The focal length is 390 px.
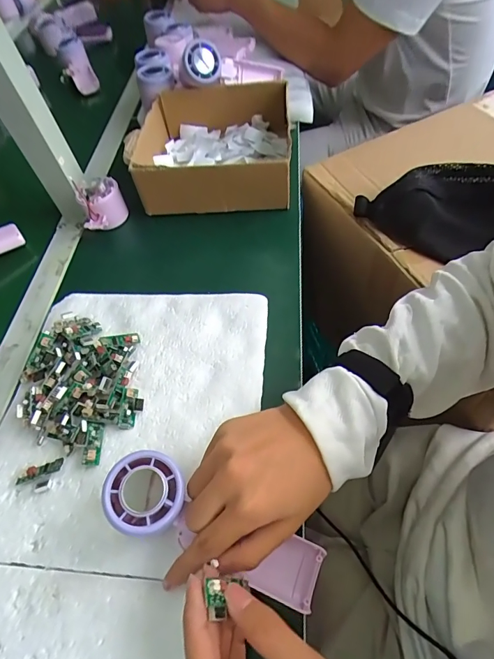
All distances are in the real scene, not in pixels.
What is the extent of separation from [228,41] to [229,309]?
567 millimetres

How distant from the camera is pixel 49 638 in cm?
27.9

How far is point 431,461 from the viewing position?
42.5 centimetres

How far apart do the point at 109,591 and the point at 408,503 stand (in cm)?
29.4

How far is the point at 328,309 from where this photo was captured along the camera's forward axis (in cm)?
67.4

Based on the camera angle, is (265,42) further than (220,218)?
Yes

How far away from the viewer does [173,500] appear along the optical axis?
0.919 feet

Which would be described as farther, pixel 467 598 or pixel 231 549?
pixel 467 598

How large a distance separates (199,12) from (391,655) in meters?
1.02

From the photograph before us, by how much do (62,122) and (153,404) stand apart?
2.311ft

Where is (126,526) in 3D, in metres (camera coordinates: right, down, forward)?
(-0.080, 0.130, 0.262)

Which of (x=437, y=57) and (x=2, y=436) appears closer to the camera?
(x=2, y=436)

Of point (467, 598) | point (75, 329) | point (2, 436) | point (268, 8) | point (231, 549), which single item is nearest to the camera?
point (231, 549)

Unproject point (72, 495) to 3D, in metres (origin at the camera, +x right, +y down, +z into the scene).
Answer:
(-0.148, 0.140, 0.333)

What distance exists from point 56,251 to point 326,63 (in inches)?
22.95

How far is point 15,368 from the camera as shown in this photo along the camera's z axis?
0.43 meters

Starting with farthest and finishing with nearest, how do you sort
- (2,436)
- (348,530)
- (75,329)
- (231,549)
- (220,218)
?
(220,218), (348,530), (75,329), (2,436), (231,549)

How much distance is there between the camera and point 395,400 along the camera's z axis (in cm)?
30.6

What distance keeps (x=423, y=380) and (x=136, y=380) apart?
25.9 cm

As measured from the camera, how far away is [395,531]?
415 mm

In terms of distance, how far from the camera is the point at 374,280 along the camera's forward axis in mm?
515

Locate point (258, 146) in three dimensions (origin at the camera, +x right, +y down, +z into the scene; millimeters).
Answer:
(16, -258, 559)

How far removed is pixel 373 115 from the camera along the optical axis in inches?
32.15
